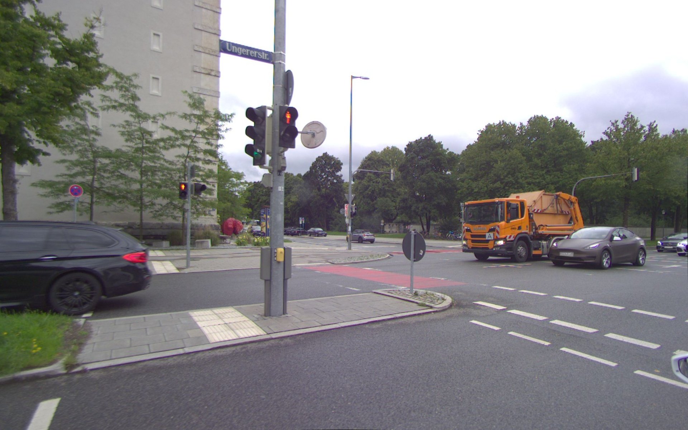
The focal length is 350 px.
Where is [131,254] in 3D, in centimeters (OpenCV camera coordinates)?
(-374, 62, 613)

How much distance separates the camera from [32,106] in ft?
39.3

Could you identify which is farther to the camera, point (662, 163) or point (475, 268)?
point (662, 163)

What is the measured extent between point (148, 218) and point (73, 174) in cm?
591

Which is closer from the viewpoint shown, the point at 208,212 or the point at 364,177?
the point at 208,212

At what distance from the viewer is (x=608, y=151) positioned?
34.5 m

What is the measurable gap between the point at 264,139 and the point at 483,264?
436 inches

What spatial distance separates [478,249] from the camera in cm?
1725

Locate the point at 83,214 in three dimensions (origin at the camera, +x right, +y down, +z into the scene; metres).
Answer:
(-15.85, -0.20, 21.26)

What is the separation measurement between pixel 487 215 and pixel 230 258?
11646 millimetres

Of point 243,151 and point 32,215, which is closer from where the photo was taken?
point 243,151

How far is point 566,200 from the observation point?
62.3 feet

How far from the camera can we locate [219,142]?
2177cm

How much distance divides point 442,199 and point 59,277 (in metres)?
43.9

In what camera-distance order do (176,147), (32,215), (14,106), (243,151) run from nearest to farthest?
(243,151)
(14,106)
(32,215)
(176,147)

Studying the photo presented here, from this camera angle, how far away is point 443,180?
4661 cm

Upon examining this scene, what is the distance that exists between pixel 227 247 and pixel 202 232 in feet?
7.83

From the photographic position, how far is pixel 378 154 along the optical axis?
228 ft

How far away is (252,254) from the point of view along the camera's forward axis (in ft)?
56.2

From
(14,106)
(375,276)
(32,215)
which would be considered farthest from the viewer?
(32,215)

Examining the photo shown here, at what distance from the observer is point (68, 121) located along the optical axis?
2094cm

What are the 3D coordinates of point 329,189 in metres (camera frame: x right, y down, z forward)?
(-3.84, -5.97, 78.39)

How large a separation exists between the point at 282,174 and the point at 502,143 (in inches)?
1827
